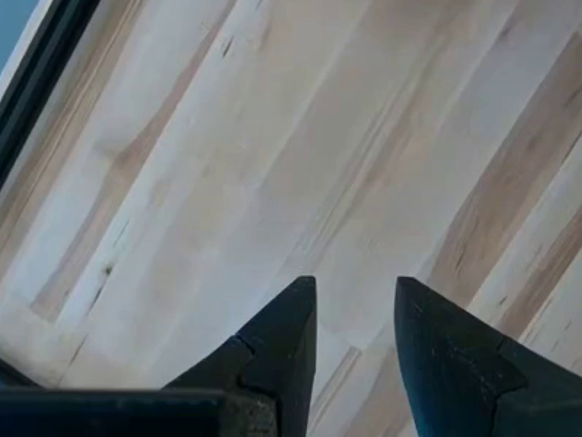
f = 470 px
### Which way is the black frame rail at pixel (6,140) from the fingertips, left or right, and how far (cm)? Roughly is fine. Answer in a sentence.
The lateral offset of the black frame rail at pixel (6,140) from the gripper fingertips is 26 centimetres to the left.

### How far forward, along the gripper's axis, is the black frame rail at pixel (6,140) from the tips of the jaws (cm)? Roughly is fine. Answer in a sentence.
Moving straight along its axis, the tool tip reaches the level of the black frame rail at pixel (6,140) after 27 centimetres.

